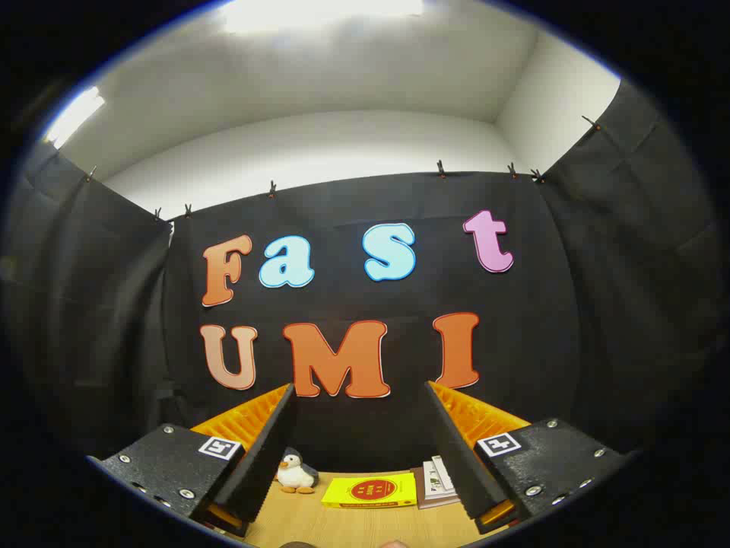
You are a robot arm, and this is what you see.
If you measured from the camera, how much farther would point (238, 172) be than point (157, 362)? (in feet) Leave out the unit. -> 2.1
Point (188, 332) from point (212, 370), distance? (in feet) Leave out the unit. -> 0.8
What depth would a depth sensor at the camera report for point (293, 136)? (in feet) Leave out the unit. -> 5.1
